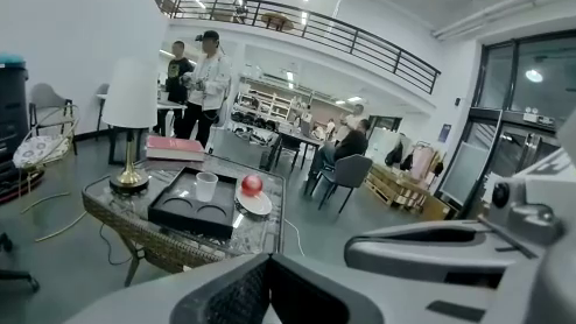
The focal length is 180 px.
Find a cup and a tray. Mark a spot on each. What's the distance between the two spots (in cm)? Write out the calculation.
Cup: pixel (205, 180), depth ≈ 55.4 cm
Tray: pixel (176, 208), depth ≈ 44.6 cm
Gap across the image ≈ 8.7 cm
Depth gap = 55.4 − 44.6 = 10.8 cm
Straight-line distance = √(gap across the image² + depth gap²) = √(8.7² + 10.8²) = 13.9 cm
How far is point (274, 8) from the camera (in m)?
3.588
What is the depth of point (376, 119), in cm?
510.7
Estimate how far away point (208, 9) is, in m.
3.735
